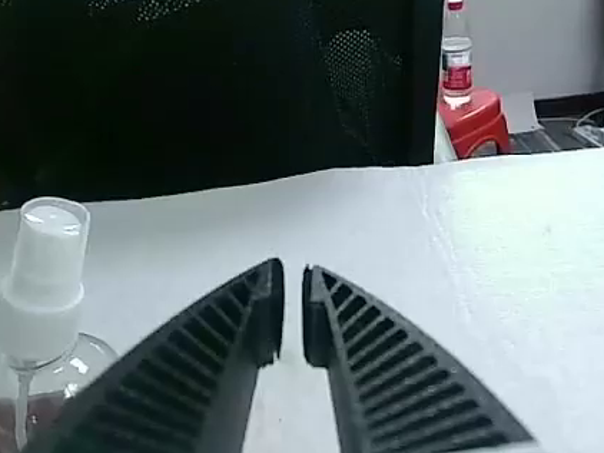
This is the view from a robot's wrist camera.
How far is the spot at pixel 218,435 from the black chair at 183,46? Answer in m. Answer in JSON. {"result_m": 0.448}
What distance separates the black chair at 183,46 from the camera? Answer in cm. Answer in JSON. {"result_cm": 50.4}
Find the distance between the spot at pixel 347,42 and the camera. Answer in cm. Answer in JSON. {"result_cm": 51.2}
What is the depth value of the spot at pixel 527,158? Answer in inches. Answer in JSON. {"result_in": 19.5}
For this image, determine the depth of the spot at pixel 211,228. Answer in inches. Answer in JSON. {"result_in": 18.1}
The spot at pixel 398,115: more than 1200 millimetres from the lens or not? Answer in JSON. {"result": false}
